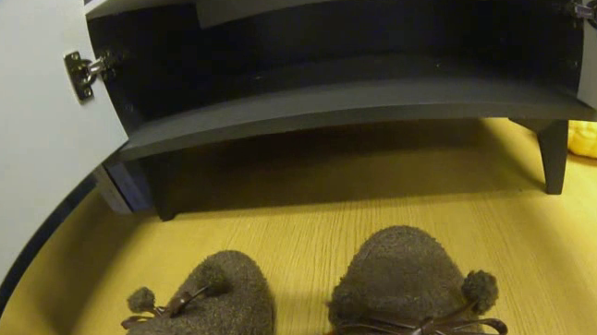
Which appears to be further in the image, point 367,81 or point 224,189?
point 224,189

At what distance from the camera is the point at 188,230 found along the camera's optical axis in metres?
0.33

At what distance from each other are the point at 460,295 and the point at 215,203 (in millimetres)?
305

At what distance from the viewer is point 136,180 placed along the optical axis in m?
0.38

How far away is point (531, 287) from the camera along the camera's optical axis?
154mm

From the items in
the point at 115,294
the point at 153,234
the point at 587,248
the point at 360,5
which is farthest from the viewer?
the point at 360,5

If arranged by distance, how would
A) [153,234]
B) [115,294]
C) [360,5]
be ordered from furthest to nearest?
[360,5] > [153,234] > [115,294]

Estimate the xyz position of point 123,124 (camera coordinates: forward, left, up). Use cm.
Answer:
(29.2, 20.0, 6.2)

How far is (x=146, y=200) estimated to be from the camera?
1.282 ft

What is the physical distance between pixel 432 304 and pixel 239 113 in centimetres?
22.5

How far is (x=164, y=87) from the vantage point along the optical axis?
0.37m

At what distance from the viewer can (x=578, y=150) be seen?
0.26 metres

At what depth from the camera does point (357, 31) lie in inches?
17.94

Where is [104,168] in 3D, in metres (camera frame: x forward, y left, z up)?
(0.355, 0.275, 0.010)

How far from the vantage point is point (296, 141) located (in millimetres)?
450

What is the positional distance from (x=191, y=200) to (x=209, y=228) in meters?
0.08

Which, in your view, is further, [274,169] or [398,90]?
[274,169]

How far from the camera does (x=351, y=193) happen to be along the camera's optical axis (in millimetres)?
310

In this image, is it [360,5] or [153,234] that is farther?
[360,5]

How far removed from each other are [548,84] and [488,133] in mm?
155

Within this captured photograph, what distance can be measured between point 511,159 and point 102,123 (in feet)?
1.52

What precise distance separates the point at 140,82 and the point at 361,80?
26.2 centimetres

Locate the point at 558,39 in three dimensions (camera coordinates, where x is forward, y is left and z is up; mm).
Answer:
(182, -242, 162)
